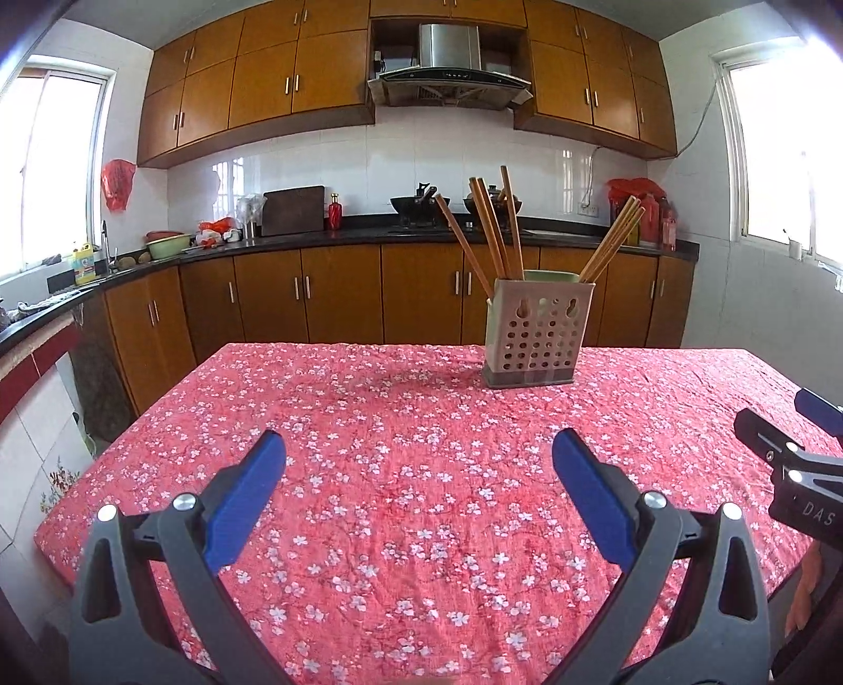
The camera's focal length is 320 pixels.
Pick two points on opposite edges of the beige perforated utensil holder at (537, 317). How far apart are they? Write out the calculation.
True span ~ 15.7 cm
Opposite edges: (534, 386), (542, 270)
Span in the image = sqrt((542 - 534)**2 + (386 - 270)**2) = 116 px
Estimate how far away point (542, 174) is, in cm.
181.3
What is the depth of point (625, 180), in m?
1.73
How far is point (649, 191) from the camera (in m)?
1.60
